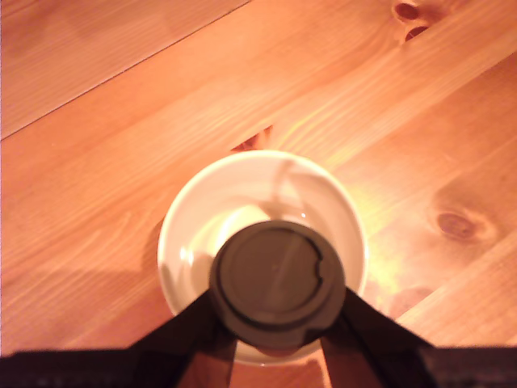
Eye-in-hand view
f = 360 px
1. How wide do my fingers need to spread to hold the dark brown capsule at (276, 283) (centimeters)?
3 cm
2. i wonder if the coffee cup at (262, 255) is wider than 7 cm
no
